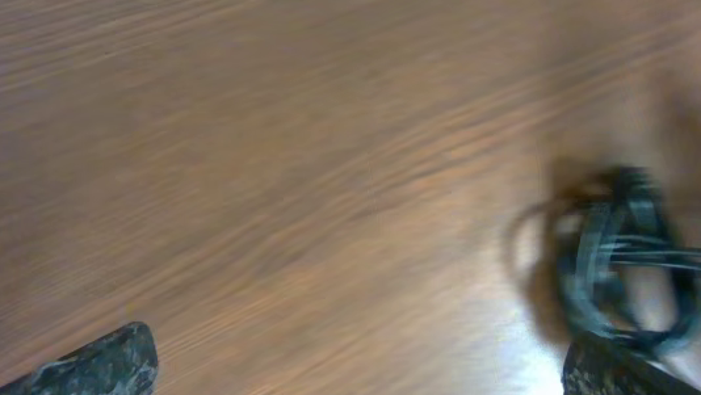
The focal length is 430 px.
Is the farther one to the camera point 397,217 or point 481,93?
point 481,93

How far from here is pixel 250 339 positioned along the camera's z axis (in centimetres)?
25.6

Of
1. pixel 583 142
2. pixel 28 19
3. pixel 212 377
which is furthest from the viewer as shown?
pixel 583 142

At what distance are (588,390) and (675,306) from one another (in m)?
0.256

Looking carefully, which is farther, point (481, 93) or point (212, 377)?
point (481, 93)

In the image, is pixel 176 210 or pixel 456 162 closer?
pixel 176 210

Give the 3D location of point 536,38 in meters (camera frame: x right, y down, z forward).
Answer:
(0.149, -0.127, 0.334)

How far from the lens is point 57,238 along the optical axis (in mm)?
252

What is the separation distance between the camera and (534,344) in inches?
11.03

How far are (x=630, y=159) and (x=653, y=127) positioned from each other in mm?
39

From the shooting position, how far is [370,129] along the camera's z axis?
0.971 ft

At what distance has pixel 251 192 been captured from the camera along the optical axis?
275 millimetres

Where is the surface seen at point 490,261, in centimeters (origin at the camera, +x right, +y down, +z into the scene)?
(9.6, 4.4, 28.8)

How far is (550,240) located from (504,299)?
57 mm

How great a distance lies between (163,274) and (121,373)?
187mm

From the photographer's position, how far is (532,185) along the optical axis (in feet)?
1.001

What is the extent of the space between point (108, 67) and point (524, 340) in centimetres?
32.6

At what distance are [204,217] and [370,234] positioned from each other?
4.14 inches

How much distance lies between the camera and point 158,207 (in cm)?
26.4

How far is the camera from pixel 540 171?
0.309 meters

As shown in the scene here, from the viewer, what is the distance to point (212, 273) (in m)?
0.260

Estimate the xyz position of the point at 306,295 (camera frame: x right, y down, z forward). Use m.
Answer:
(-0.027, 0.061, 0.266)

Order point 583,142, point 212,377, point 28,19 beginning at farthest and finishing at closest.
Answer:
point 583,142, point 28,19, point 212,377
